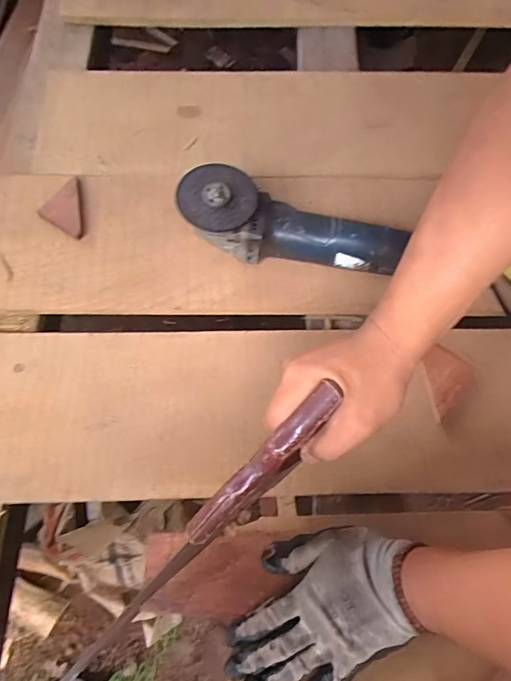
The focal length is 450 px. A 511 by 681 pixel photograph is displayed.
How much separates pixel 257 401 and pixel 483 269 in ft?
0.857

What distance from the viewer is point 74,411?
47.6 centimetres

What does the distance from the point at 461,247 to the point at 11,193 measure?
1.789ft

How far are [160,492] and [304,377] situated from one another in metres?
0.231

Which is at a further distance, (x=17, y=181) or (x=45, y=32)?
(x=45, y=32)

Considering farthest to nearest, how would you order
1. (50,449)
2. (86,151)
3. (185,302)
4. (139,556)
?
(139,556), (86,151), (185,302), (50,449)

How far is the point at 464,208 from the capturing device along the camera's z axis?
0.306m

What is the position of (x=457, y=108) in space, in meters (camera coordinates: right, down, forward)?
(0.275, -0.315, 0.613)

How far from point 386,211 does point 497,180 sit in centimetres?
30.5

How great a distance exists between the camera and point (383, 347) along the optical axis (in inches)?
12.45

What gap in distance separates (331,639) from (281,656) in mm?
44

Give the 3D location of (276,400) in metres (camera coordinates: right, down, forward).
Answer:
(0.015, 0.044, 0.332)

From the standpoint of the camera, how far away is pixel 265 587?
413 mm

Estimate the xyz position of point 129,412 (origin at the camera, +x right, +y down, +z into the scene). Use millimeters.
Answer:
(-135, 77, 482)

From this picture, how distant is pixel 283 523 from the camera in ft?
1.470

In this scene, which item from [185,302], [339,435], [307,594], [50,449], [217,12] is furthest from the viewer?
[217,12]

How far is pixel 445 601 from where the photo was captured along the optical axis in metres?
0.313

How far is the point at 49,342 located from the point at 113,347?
0.233ft

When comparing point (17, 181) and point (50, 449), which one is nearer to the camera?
point (50, 449)

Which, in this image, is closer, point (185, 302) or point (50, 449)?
point (50, 449)

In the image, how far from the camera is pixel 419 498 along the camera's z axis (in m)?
0.467

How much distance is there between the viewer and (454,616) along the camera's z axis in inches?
12.05

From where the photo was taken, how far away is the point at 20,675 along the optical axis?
3.152ft
